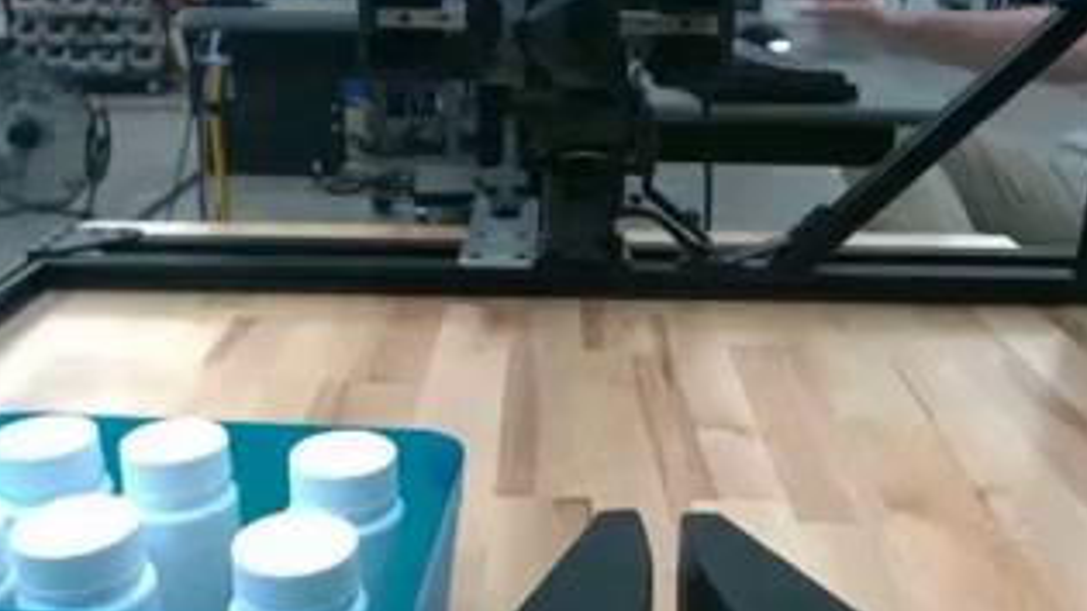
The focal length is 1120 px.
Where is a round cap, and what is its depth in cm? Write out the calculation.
Location: (295, 550)
Endpoints: (232, 571), (356, 562)
Span in the image = sqrt((356 - 232)**2 + (571 - 562)**2) = 124 px
Actual span ~ 3.3 cm
Distance from the camera = focal length * actual span / span in the image = 1120 * 3.3 / 124 = 29.8 cm
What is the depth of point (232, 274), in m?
0.755
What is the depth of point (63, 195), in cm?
362.1
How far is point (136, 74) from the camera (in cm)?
391.9
